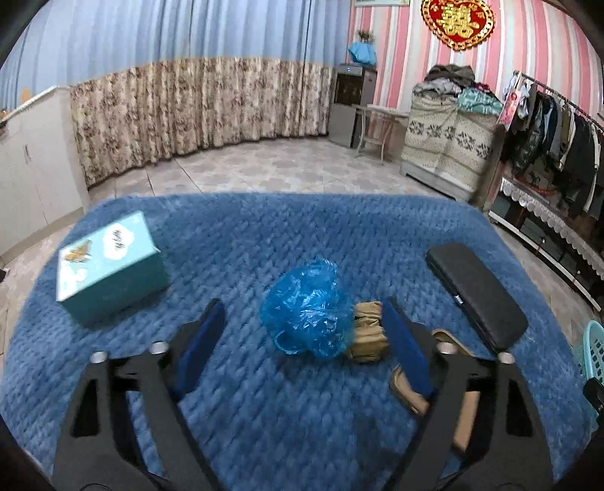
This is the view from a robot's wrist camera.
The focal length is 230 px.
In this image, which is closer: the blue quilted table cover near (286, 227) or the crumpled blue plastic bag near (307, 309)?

crumpled blue plastic bag

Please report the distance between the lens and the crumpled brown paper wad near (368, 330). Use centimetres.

14.2

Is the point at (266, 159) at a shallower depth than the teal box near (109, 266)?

No.

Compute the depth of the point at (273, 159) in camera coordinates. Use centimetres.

193.8

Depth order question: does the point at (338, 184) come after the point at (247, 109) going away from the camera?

No.

